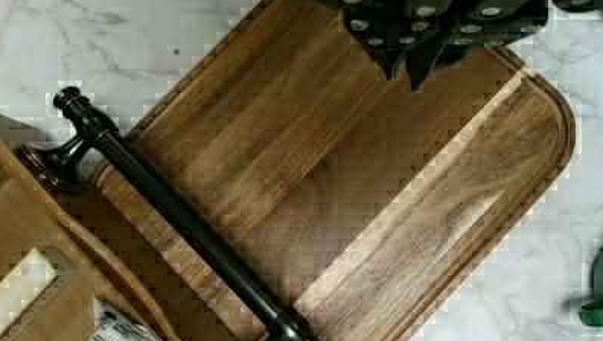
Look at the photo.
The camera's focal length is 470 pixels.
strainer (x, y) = no strainer visible
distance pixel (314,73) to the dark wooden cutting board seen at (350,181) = 110 millimeters
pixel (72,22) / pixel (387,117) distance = 342 millimeters
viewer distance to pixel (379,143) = 427 millimeters
